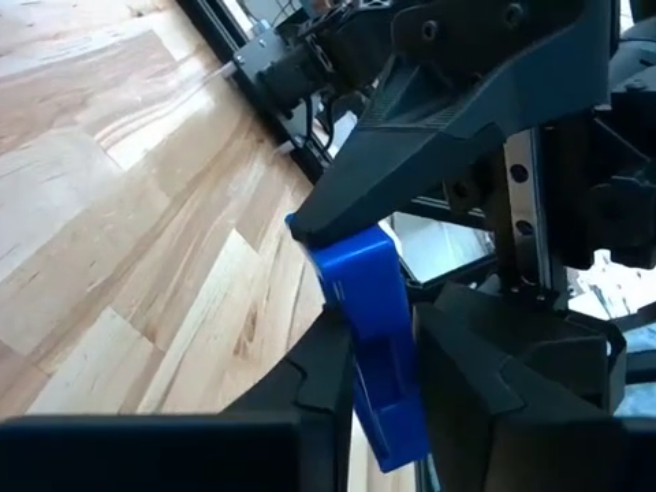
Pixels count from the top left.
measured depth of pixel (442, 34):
11.8 centimeters
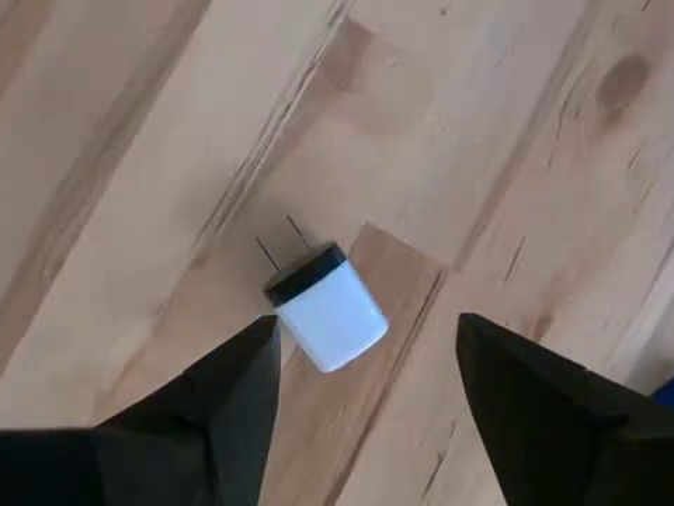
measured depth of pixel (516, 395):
7.9 centimeters
